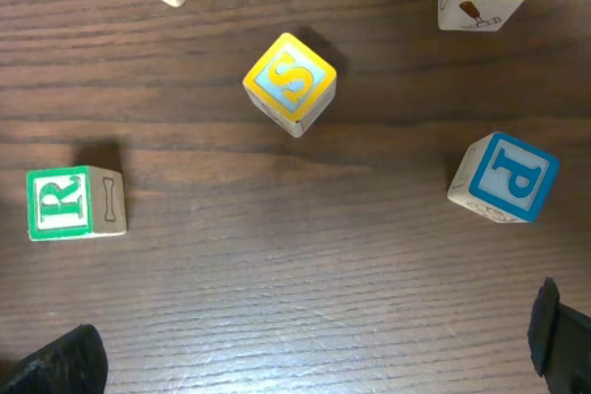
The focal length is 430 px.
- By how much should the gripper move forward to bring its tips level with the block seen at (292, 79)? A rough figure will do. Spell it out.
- eleven centimetres
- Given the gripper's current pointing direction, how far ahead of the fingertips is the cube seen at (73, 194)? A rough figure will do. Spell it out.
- nine centimetres
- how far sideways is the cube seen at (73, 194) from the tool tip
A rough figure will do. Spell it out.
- ten centimetres left
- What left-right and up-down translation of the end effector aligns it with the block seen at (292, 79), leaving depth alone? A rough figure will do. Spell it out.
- one centimetre left and four centimetres up
